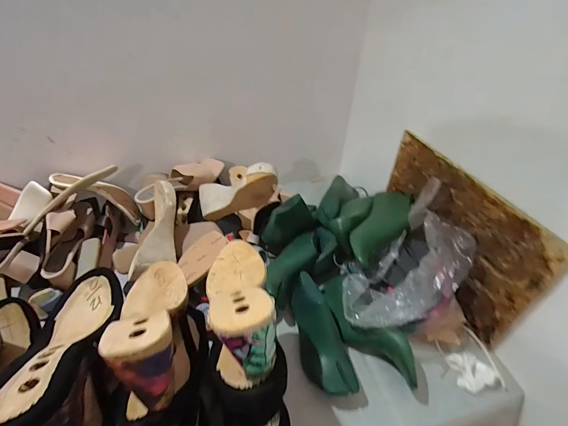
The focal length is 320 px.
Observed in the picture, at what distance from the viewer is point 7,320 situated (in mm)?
357

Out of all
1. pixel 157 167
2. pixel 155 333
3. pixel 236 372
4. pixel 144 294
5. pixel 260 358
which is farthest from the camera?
pixel 157 167

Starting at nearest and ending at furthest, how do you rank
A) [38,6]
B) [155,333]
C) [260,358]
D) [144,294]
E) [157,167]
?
[155,333]
[260,358]
[144,294]
[38,6]
[157,167]

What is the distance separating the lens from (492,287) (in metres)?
0.588

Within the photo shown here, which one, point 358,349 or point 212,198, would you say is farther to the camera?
point 212,198

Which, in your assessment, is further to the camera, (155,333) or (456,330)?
(456,330)

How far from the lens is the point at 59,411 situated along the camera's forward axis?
23.2 cm

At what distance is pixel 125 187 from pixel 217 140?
0.265 metres

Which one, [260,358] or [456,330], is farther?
[456,330]

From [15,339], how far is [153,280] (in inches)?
6.84

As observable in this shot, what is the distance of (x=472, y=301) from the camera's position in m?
0.627

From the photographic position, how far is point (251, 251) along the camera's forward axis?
0.474 metres

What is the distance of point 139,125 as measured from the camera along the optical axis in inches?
29.95

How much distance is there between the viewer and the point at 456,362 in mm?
590

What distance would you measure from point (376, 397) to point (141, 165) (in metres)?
0.729

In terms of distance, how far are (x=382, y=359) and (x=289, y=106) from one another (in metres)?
0.643

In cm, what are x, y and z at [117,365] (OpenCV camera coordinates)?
(-12.8, 11.7, 23.6)

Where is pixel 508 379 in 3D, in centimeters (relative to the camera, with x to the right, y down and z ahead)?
(37.2, 27.8, 58.1)

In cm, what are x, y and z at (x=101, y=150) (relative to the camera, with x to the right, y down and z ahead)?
(-46.2, -15.9, 77.6)

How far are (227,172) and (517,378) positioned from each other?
0.753m

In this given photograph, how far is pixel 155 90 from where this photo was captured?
70.7 centimetres

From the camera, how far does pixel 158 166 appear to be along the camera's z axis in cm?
83.1

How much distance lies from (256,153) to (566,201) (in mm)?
621
